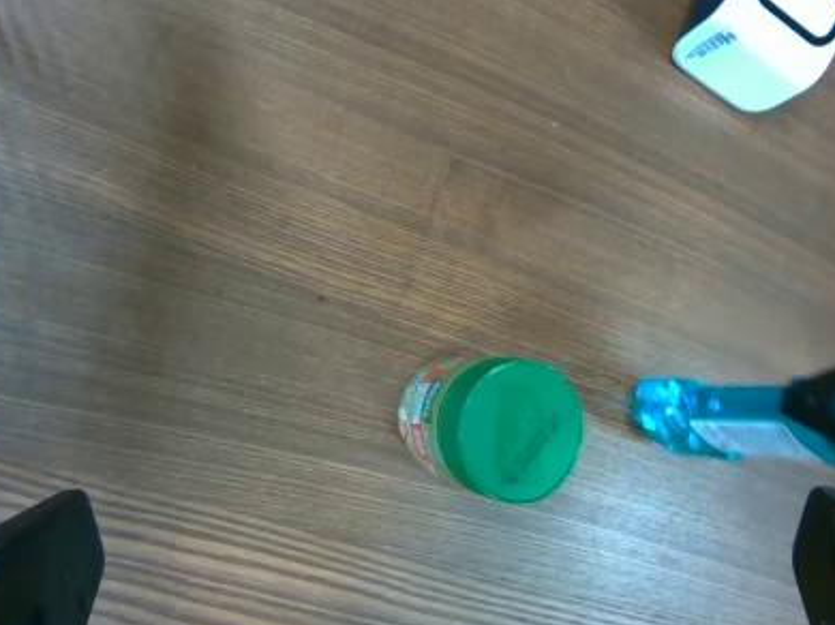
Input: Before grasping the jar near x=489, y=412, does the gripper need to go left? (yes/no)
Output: No.
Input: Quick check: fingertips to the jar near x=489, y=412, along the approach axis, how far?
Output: About 0.182 metres.
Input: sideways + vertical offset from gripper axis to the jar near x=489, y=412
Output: Right by 0.017 metres, down by 0.116 metres.
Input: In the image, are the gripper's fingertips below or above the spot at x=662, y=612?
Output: Above.
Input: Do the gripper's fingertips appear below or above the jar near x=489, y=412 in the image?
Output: Below.
